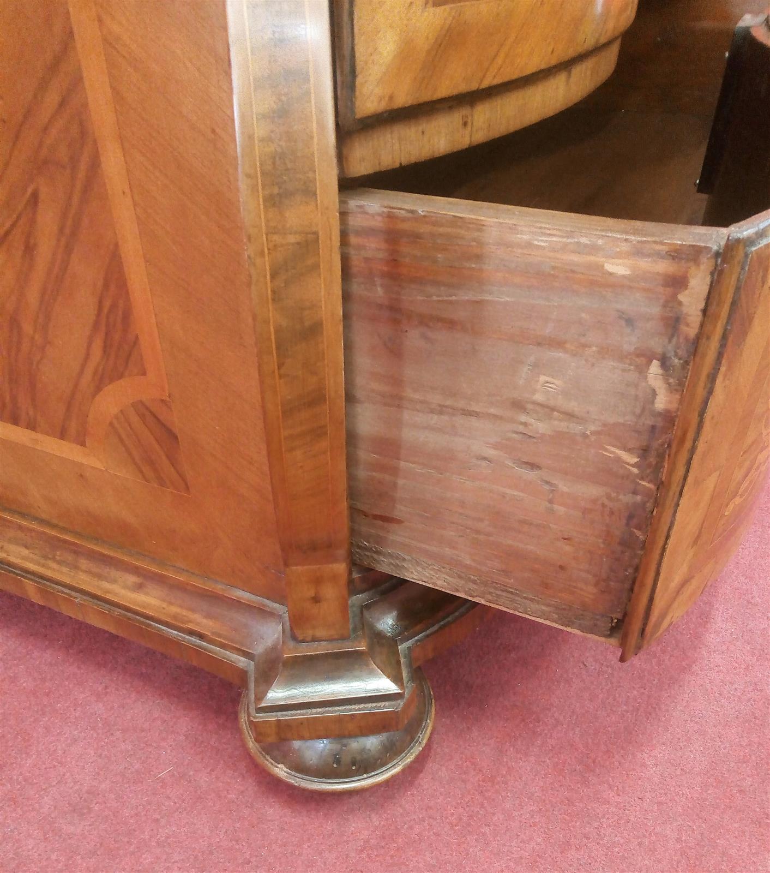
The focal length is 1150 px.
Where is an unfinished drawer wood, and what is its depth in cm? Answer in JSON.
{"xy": [512, 396], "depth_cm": 58.6}
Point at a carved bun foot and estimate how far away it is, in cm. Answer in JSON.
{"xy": [345, 750], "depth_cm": 75.0}
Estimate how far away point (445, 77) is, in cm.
57.3
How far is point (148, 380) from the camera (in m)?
0.661
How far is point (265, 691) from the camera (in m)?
0.713
